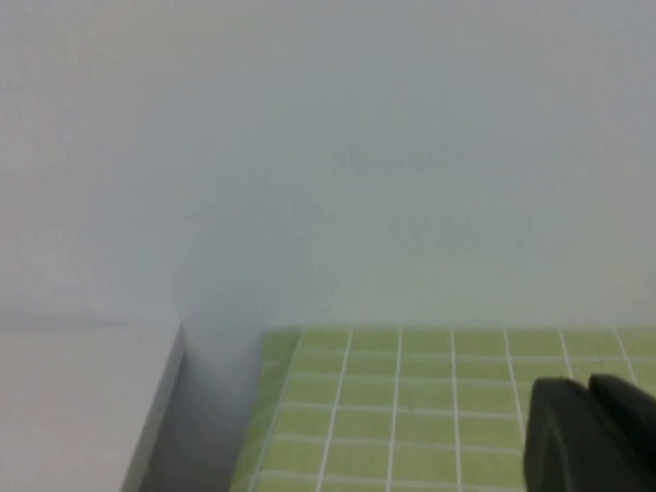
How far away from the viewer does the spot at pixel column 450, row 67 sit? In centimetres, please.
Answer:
54.6 centimetres
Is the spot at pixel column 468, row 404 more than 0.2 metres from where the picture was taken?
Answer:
yes
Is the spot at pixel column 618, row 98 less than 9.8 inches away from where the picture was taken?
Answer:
no
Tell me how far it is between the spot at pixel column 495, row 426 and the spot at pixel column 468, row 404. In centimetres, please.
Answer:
3.3 centimetres
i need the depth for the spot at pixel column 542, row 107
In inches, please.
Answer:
21.8 inches
